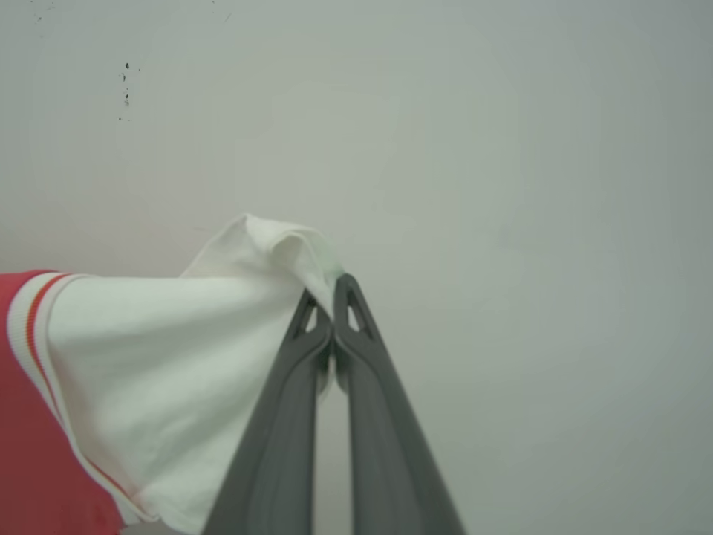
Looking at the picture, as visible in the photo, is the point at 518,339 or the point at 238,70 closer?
the point at 238,70

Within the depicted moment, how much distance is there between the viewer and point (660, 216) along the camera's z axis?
1.099ft

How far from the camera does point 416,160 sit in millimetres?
330

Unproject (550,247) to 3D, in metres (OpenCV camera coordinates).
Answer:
(0.178, -0.019, 0.347)

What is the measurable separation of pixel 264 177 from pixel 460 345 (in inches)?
9.91

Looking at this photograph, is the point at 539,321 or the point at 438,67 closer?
the point at 438,67

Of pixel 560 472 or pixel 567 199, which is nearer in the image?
pixel 567 199

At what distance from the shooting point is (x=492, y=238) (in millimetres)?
347

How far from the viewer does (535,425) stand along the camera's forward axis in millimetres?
396

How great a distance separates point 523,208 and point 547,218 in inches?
0.91

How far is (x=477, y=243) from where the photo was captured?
1.141 feet

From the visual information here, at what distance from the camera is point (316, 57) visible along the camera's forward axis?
1.019 feet

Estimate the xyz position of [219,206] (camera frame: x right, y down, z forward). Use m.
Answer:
(-0.130, -0.059, 0.337)

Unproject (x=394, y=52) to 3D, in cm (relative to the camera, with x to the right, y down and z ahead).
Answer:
(3.2, -18.3, 30.8)

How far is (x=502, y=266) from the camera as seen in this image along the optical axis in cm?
35.3

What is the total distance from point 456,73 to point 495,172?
91 mm

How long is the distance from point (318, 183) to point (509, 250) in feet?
0.613

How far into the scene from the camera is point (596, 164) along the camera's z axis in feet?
1.073

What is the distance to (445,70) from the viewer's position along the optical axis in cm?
31.2

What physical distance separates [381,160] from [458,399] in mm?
255

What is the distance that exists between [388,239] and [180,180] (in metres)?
0.205
